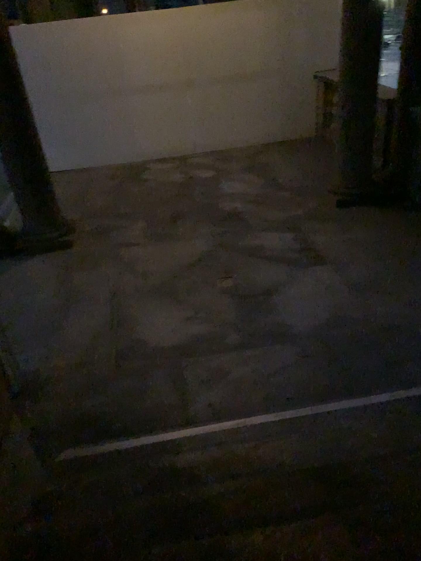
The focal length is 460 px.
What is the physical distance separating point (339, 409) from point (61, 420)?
1702 mm

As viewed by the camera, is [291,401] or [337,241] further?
[337,241]

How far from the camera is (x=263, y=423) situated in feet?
8.34

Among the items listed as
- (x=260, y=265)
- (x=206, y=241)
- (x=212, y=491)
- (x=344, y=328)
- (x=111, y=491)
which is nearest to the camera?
(x=212, y=491)

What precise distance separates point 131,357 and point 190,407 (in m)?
0.72

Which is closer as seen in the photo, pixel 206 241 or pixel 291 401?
pixel 291 401

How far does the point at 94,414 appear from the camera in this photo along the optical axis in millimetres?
2953

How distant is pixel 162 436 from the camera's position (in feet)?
8.11

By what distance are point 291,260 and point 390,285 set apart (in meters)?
0.92

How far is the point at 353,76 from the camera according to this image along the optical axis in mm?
4770

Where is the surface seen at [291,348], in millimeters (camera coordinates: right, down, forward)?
(588, 531, 3328)

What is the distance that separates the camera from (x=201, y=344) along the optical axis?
347 cm

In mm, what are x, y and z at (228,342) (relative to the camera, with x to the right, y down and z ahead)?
(138, 503, 3465)

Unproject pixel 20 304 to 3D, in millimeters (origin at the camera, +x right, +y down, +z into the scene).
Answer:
(-1688, 269, 4133)

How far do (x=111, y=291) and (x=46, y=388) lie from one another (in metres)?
1.24

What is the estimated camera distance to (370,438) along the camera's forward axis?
220 cm

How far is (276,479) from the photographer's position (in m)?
1.96

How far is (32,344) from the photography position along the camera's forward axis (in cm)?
362

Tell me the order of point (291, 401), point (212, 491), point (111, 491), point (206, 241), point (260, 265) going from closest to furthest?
point (212, 491) < point (111, 491) < point (291, 401) < point (260, 265) < point (206, 241)

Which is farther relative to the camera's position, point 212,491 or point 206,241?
point 206,241

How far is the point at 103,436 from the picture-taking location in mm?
2711

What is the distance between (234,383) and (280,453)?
0.91 meters

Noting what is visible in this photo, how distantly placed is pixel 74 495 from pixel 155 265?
275cm
